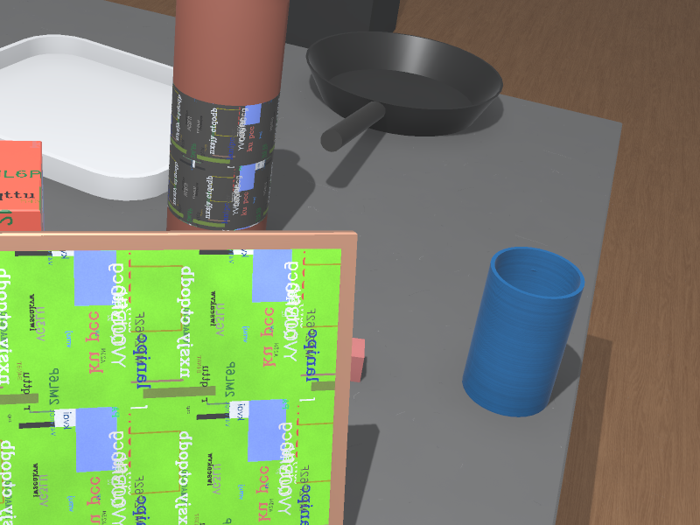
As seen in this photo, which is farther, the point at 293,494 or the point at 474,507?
the point at 474,507

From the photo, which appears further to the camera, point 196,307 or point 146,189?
point 146,189

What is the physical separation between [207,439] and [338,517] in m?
0.095

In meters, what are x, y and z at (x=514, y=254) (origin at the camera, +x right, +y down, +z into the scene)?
(0.124, -0.006, 0.765)

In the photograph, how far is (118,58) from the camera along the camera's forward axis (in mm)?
1206

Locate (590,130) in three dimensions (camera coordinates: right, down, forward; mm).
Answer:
(296, -162, 1253)

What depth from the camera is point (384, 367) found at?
0.797 metres

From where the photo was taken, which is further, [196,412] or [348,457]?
[348,457]

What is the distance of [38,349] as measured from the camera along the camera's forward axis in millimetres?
533

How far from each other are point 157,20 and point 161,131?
34.9 centimetres

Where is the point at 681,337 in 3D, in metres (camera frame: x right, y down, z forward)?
(0.700, 0.158, 2.151)

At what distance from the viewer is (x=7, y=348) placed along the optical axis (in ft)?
1.735

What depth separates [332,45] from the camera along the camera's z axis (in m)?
1.283

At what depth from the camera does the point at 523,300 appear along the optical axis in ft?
2.342

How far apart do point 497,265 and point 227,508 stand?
28.8 cm

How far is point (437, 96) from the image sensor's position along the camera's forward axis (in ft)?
4.167

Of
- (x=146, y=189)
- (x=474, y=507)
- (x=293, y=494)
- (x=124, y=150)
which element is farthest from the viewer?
(x=124, y=150)

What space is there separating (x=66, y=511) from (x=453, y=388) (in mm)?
331

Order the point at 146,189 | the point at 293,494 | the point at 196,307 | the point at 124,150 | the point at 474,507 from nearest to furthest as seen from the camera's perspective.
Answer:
the point at 196,307 < the point at 293,494 < the point at 474,507 < the point at 146,189 < the point at 124,150

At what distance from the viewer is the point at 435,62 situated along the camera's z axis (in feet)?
4.328

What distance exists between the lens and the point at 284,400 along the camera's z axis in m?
0.575

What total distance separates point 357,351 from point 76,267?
11.45 inches
